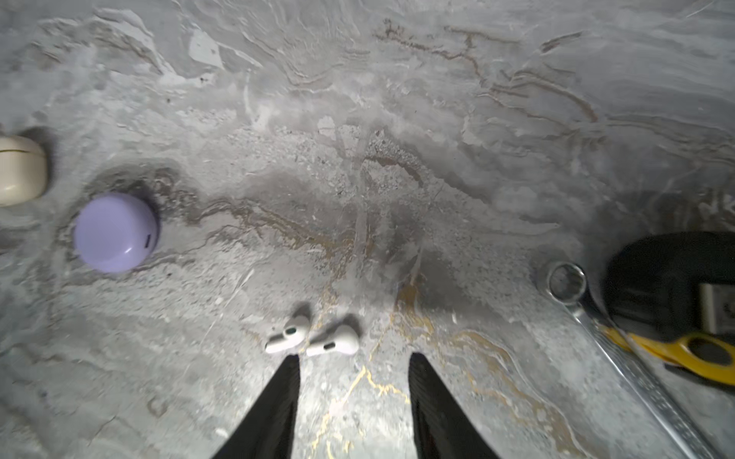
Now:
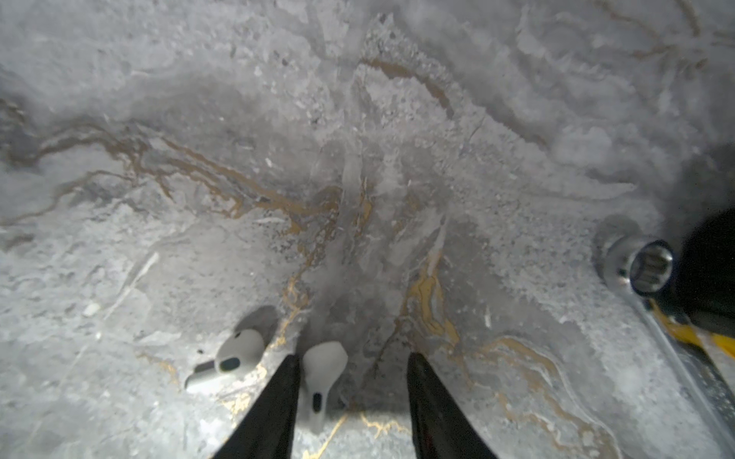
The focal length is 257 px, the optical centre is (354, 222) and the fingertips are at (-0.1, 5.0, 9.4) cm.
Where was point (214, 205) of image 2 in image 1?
[284, 242]
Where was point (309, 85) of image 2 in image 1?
[336, 173]
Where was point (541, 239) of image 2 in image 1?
[489, 262]
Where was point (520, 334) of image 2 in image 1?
[479, 329]
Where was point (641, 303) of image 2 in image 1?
[567, 308]
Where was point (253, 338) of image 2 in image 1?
[303, 322]
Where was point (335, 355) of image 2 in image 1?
[351, 337]
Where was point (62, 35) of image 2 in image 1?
[215, 158]
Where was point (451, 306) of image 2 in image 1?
[427, 307]
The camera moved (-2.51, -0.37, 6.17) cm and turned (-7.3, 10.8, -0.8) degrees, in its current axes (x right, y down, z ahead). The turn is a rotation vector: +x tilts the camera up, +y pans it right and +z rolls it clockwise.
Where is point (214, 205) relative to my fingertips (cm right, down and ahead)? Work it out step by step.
Same point in image 1: (284, 242)
Lens distortion: small, but non-square pixels can throw off triangulation
Estimated depth ≈ 9.5 cm
Right of the camera = (x - centre x) * depth / focal length = (214 - 354) * 9.5 / 257 = -5.2 cm
Down from the camera = (y - centre y) * depth / focal length = (205 - 222) * 9.5 / 257 = -0.6 cm
Offset = (right, down, depth) - fingertips = (-5.2, -0.6, 9.5) - (-0.1, 5.0, 9.4) = (-5.1, -5.6, 0.1) cm
Would the fingertips close on that exact spot? no
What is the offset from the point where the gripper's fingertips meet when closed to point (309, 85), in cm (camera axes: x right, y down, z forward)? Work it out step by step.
Same point in image 1: (336, 173)
Lens distortion: small
Corrected for the turn = (336, 173) rotated by (7.3, -10.8, 0.8) degrees = (285, 135)
Disparity in y = 135 - 85 = 50 px
Pixels from centre = 135 - 222 = -87 px
Depth = (focal length * move down - pixels from centre * move ahead) / disparity = (257 * (-0.37) - (-87) * 6.17) / 50 = (-95.09 - (-536.79)) / 50 = 441.7 / 50 = 8.8 cm
Right of the camera ≈ -1.5 cm
Down from the camera ≈ -4.4 cm
Offset = (right, down, depth) - fingertips = (-1.5, -4.4, 8.8) - (-0.1, 5.0, 9.4) = (-1.4, -9.4, -0.6) cm
Would the fingertips close on that exact spot? no
